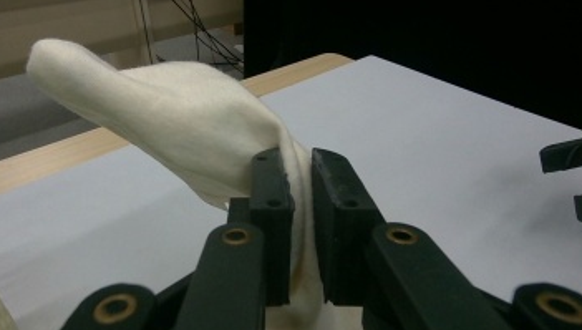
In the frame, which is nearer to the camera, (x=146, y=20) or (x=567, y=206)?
(x=567, y=206)

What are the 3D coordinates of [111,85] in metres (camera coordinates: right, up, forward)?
(-0.048, 0.021, 0.093)

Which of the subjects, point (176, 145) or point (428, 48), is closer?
point (176, 145)

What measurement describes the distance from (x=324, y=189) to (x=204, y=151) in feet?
0.134

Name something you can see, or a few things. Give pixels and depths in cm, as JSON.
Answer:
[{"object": "cloth", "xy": [189, 121], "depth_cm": 10.4}]

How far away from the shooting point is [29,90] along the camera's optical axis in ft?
6.316

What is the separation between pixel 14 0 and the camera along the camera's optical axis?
1206mm

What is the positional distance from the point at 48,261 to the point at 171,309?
0.948 ft

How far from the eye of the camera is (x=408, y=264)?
2.50 inches

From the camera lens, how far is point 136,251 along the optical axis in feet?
0.980

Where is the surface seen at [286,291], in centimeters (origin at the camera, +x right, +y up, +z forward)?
(-0.1, -2.9, 8.3)

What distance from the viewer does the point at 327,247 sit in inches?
3.34

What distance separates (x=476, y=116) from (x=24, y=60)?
5.176 ft

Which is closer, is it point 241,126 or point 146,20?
point 241,126

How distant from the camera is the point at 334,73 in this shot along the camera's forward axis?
601 millimetres

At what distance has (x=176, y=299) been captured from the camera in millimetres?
65

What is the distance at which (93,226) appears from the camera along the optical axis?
31.6 cm

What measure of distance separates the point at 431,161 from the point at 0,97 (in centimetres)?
230.1
